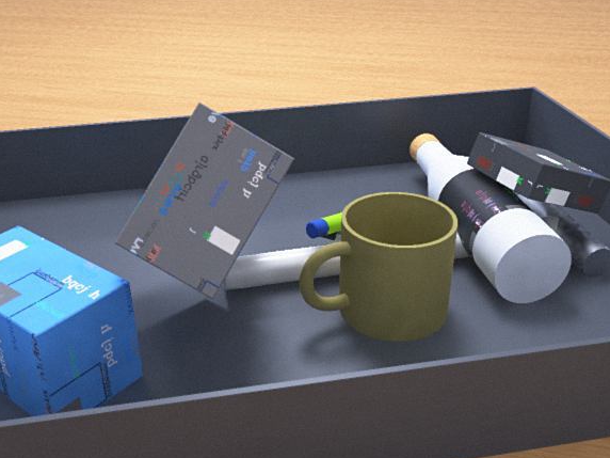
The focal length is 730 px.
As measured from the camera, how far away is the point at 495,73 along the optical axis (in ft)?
3.459

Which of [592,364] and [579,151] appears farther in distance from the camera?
[579,151]

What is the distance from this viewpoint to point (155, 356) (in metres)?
0.506

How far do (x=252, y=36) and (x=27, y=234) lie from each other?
0.814m

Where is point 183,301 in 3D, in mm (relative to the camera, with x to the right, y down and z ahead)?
(-94, 56, 562)

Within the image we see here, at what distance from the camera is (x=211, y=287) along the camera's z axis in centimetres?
40.6

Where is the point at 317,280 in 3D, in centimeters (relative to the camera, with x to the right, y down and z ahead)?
(1.0, 4.1, 58.8)

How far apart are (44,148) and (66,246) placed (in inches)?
4.53

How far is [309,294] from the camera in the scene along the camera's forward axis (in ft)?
1.664

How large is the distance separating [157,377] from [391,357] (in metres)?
0.160

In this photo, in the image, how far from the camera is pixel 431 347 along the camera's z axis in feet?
1.688

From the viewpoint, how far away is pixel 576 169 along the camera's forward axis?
0.588 meters

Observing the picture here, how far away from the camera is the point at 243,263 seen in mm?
565

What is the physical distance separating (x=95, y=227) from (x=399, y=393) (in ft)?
1.225

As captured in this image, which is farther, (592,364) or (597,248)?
(597,248)

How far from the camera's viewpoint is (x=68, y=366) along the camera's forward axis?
1.410ft

